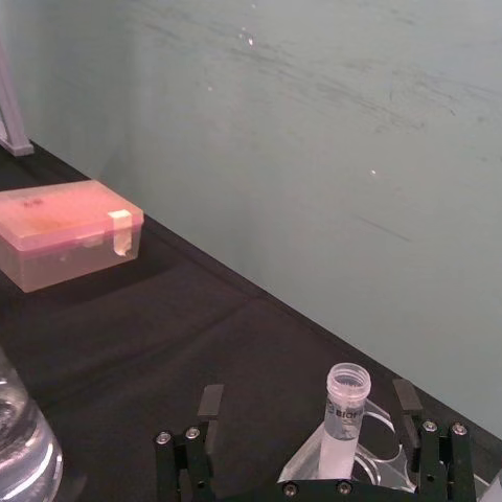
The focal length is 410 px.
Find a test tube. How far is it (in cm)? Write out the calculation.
Position in the image: (348, 381)
Edge pixels: (324, 419), (360, 423)
Span in pixels = sqrt((360 - 324)^2 + (423 - 419)^2) = 36 px
Real span ≈ 1.5 cm
Depth = focal length * real span / span in pixels = 410 * 1.5 / 36 = 17.1 cm
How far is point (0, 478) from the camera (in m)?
0.182
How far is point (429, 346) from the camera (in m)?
0.736
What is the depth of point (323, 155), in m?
0.730
